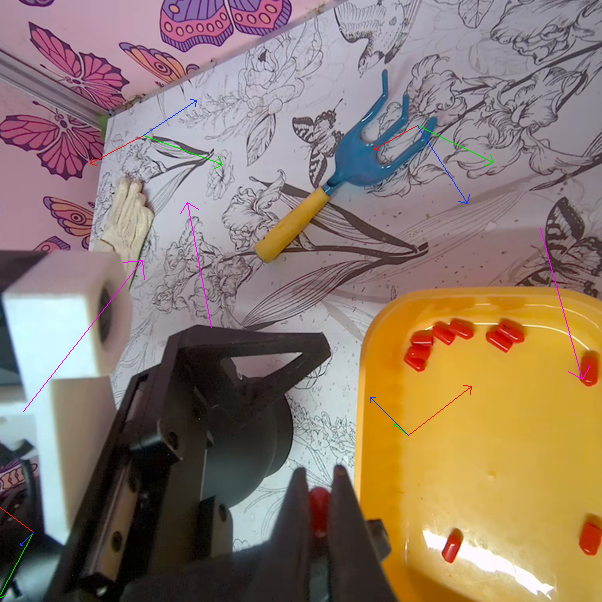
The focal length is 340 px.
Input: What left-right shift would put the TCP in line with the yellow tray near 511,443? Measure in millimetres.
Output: 142 right
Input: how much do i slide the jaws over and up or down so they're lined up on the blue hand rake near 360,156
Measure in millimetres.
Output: 40 right, 52 up
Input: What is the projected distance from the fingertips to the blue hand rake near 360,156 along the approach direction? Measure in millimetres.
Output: 305
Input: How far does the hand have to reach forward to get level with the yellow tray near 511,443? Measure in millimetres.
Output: 117
